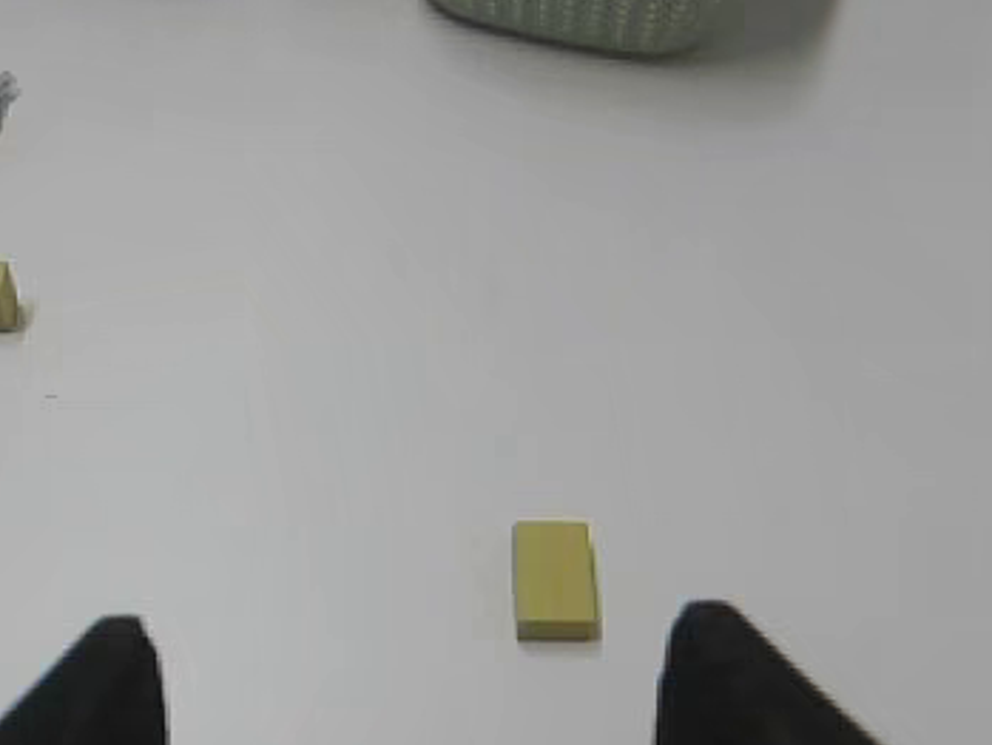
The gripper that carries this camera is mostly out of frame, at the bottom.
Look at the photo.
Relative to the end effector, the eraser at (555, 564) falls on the right.
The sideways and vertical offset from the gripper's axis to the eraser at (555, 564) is 0.041 m right and 0.118 m down.
